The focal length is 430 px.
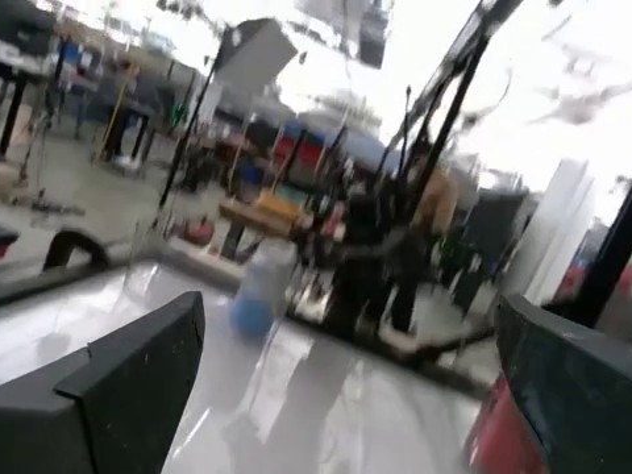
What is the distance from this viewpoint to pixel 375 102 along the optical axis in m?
4.486

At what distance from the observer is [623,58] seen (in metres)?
3.347

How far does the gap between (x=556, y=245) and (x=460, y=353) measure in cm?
358.0

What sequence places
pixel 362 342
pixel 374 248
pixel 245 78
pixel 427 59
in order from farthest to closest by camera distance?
pixel 427 59 > pixel 245 78 > pixel 362 342 > pixel 374 248

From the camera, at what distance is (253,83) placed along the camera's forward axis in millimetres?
2409

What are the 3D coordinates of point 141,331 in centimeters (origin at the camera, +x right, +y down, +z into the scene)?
(-3.4, 1.8, 8.2)

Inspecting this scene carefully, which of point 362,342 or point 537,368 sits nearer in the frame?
point 537,368

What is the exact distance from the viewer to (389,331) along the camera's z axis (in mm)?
825

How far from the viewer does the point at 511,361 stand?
0.098 m

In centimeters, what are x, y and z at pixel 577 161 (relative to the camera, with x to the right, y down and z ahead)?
(231.7, -67.1, 377.7)

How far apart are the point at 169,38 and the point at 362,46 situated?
2.029m

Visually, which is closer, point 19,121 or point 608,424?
point 608,424

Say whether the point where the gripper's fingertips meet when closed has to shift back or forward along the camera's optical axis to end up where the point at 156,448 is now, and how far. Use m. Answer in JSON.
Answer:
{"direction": "back", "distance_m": 0.028}

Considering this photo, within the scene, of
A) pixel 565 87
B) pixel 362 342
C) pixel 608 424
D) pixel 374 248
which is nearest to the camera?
pixel 608 424

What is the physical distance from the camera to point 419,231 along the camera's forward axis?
1.914 feet

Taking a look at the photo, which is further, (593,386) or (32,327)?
(32,327)

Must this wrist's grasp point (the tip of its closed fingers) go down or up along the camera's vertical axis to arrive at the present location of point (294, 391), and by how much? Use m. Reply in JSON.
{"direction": "down", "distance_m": 0.172}

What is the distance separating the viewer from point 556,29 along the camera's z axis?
3.500 m

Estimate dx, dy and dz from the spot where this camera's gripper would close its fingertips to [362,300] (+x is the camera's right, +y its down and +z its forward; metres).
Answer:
(0.073, 0.093, 0.643)

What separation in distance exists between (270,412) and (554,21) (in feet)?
13.365

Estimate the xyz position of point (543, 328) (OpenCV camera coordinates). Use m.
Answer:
(0.046, 0.019, 0.086)

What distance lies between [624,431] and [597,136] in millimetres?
4471

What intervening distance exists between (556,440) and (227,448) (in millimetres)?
362

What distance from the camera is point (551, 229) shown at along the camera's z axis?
3850 millimetres

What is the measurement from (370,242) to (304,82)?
14.175ft

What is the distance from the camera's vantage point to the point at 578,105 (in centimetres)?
371.8

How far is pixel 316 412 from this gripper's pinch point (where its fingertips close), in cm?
43.6
